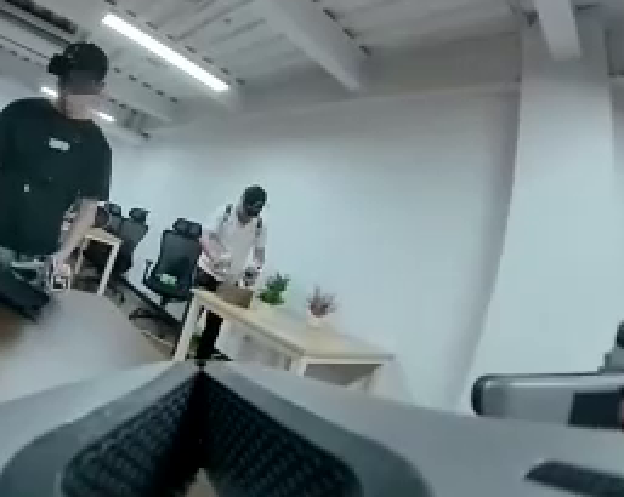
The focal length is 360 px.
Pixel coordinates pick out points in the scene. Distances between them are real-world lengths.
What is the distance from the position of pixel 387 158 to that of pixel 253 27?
1.631m

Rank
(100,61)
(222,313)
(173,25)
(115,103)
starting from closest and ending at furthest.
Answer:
(100,61) → (222,313) → (173,25) → (115,103)

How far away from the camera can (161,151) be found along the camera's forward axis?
15.851ft

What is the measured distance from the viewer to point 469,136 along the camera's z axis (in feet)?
8.217

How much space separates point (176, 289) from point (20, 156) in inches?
109.59

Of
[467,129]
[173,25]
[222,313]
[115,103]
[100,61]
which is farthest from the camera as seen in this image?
[115,103]

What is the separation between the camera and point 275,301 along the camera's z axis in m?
2.240

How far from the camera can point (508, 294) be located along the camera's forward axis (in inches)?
80.61

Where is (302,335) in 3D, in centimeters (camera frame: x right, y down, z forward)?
(-4.5, 49.5, 213.8)

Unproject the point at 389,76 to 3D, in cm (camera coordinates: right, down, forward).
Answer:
(70.0, -138.5, 291.4)

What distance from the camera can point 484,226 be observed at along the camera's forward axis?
7.814 feet

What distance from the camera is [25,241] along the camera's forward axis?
3.477ft

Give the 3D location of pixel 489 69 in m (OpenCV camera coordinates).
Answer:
(1.321, -1.196, 2.446)

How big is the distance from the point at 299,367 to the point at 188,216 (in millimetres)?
2825

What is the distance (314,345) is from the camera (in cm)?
199.3

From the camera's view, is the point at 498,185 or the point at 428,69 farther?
the point at 428,69

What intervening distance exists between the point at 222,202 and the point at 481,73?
2695 millimetres

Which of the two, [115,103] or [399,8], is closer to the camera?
[399,8]

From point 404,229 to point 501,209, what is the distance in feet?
2.151

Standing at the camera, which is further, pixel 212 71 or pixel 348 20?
pixel 212 71

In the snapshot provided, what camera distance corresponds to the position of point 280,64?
3.419m

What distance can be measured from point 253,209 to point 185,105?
297.4 centimetres

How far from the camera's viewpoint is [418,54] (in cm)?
278.1
